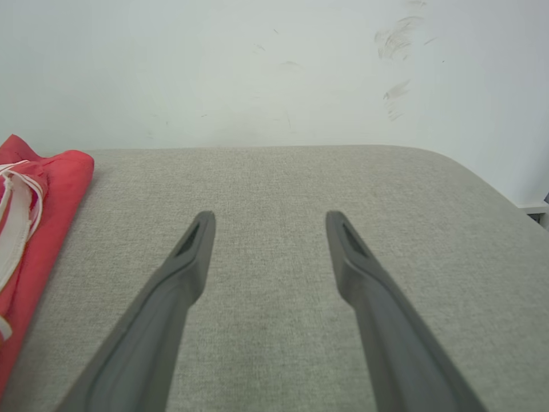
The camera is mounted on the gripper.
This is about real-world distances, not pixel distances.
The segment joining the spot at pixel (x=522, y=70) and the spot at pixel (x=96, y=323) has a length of 30.6 inches.
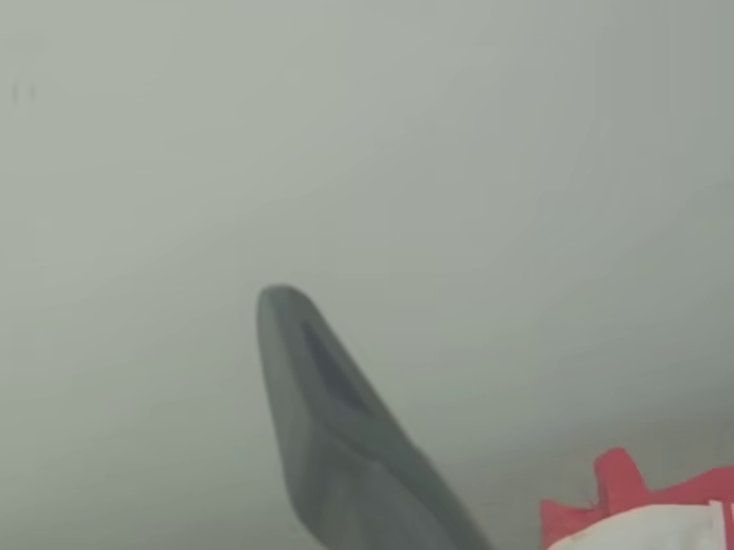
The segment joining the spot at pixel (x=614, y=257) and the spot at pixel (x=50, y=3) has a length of 19.2 inches.
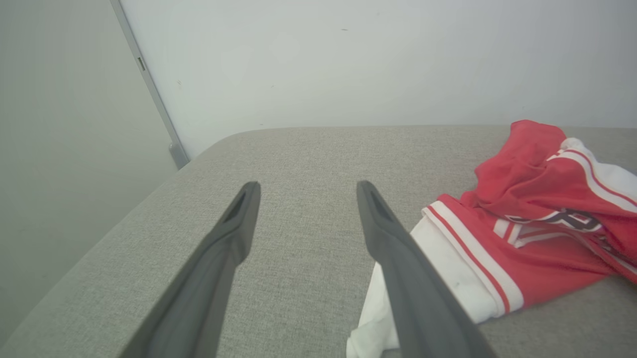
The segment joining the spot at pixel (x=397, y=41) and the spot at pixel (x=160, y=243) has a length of 23.7 inches.
